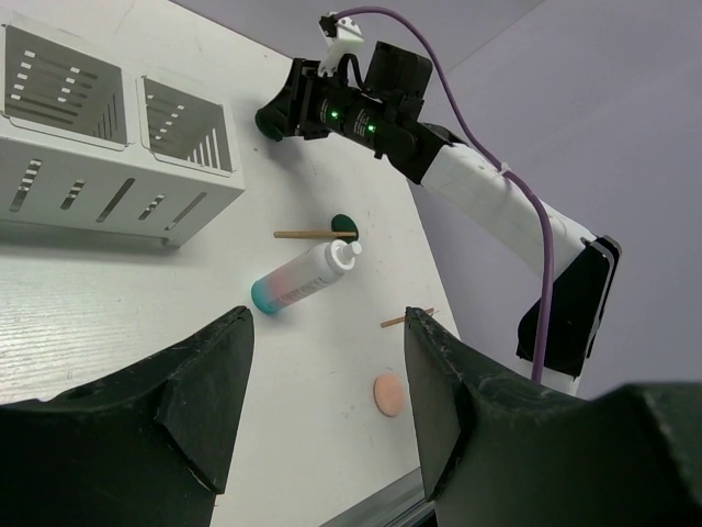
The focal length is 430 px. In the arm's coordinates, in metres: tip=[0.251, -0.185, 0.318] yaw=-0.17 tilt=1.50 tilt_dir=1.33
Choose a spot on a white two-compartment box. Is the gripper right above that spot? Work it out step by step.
White two-compartment box: pixel (117, 145)
Where the gripper would land: (56, 442)
Error right in the image ≈ -0.060 m (as if seen from straight overhead; perspective puts the point's pixel right of the landing spot)
Error up in the image ≈ 0.177 m
Image right, in the arm's axes = (cos(yaw), sin(yaw)) = (cos(-0.17), sin(-0.17)) = (0.986, -0.169)
Image up, in the arm's axes = (-sin(yaw), cos(yaw)) = (0.169, 0.986)
Move = error right · image right + error up · image up = -0.060 · (0.986, -0.169) + 0.177 · (0.169, 0.986) = (-0.029, 0.185) m
Target = tip + move = (0.251, -0.185) + (-0.029, 0.185) = (0.222, 0.000) m
Distance to move = √((-0.029)² + 0.185²) = 0.187 m
Lined up (within 0.02 m)? 0.187 ≥ 0.02, so no
